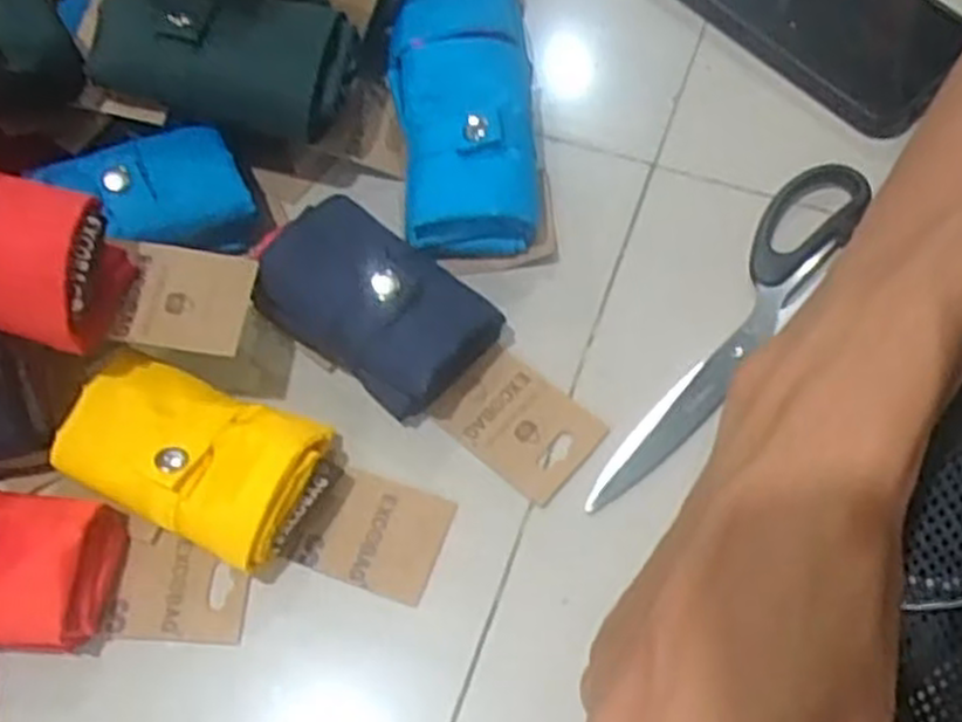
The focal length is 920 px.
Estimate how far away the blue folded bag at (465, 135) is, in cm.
41.4
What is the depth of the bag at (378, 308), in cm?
38.6
